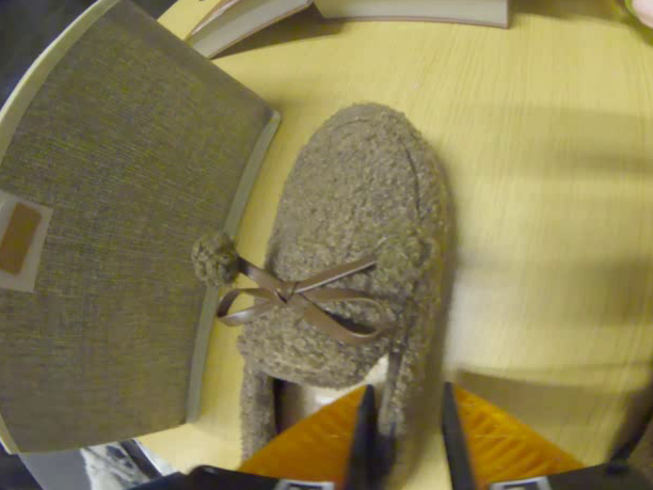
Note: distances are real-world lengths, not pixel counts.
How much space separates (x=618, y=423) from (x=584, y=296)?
0.085m

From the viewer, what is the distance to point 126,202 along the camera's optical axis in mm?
160

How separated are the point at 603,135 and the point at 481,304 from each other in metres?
0.141

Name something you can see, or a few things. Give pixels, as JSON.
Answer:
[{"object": "storage box", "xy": [107, 223]}]

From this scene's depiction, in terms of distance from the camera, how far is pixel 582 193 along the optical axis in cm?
14.9

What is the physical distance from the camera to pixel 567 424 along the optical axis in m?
0.122

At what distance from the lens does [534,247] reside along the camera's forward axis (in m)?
0.154

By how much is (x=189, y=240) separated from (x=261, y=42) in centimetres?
23.0

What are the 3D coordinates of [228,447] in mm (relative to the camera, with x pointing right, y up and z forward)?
(-80, -159, 202)

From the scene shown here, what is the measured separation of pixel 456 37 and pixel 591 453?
0.327 meters

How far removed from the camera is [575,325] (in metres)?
0.135

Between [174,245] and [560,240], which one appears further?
[174,245]

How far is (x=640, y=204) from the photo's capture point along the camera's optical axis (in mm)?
133

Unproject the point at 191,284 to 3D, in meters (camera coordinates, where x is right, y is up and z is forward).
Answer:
(-0.090, -0.028, 0.217)

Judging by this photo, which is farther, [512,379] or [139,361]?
[139,361]

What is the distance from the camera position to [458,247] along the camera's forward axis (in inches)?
6.65

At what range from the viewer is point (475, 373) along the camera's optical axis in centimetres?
14.9
